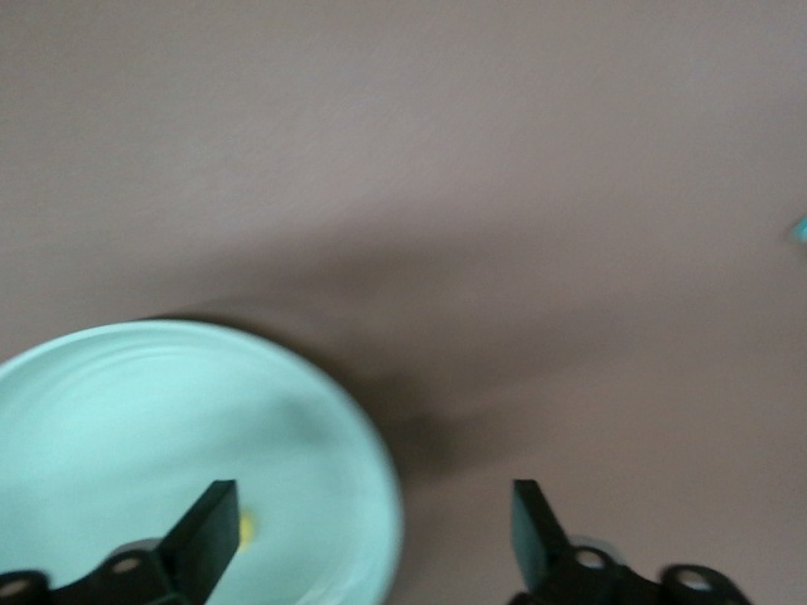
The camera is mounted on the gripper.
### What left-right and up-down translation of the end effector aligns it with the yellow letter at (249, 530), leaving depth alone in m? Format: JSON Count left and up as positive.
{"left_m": 0.065, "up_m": -0.049}

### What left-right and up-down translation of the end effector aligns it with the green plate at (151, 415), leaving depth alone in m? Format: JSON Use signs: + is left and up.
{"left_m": 0.103, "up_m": 0.010}

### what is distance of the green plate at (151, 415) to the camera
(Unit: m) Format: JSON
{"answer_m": 0.215}

